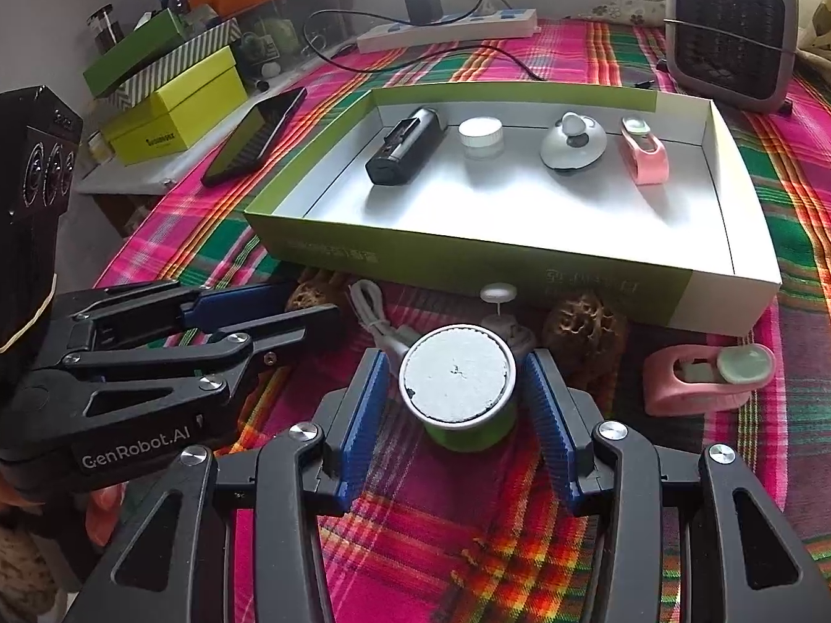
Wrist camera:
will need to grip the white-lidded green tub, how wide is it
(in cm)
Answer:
3
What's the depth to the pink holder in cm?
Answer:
10
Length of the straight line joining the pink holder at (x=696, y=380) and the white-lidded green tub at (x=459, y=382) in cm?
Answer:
8
